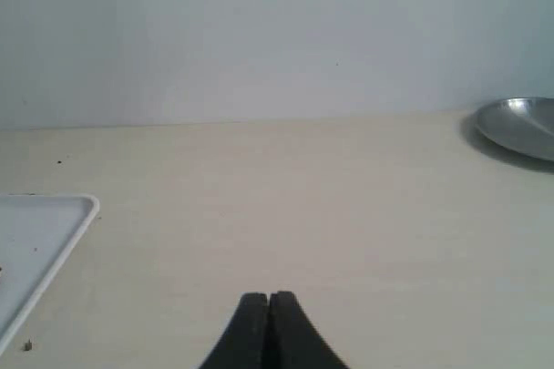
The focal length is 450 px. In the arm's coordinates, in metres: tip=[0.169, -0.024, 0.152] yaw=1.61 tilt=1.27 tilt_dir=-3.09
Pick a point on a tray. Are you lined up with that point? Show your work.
Tray: pixel (28, 232)
Spot straight below the gripper: below the picture
Error right in the picture ≈ -0.239 m
Error up in the picture ≈ 0.276 m
Picture right, in the arm's axes = (cos(yaw), sin(yaw)) = (cos(1.61), sin(1.61)) = (-0.039, 0.999)
Picture up, in the arm's axes = (-sin(yaw), cos(yaw)) = (-0.999, -0.039)
Move = error right · picture right + error up · picture up = -0.239 · (-0.039, 0.999) + 0.276 · (-0.999, -0.039) = (-0.266, -0.250) m
New position = tip + move = (0.169, -0.024) + (-0.266, -0.250) = (-0.097, -0.274) m
Length of the move = √((-0.266)² + (-0.250)²) = 0.365 m
Lined up (within 0.02 m)? 0.365 ≥ 0.02, so no
